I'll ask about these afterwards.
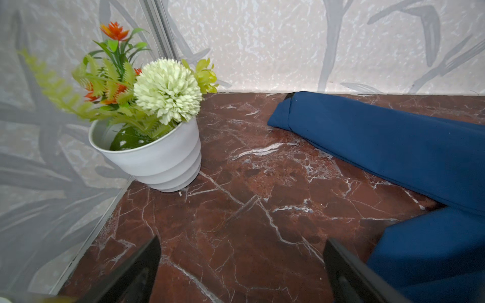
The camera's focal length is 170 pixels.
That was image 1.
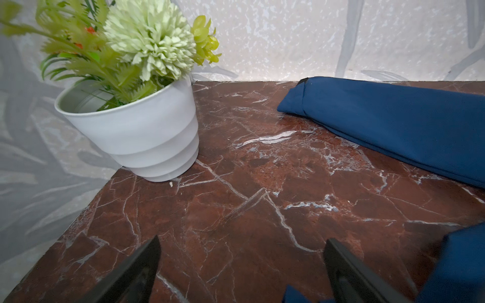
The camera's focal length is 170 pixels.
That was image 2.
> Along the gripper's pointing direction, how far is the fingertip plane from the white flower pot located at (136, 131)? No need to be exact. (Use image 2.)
9 cm
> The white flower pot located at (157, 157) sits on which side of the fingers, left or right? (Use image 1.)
Left
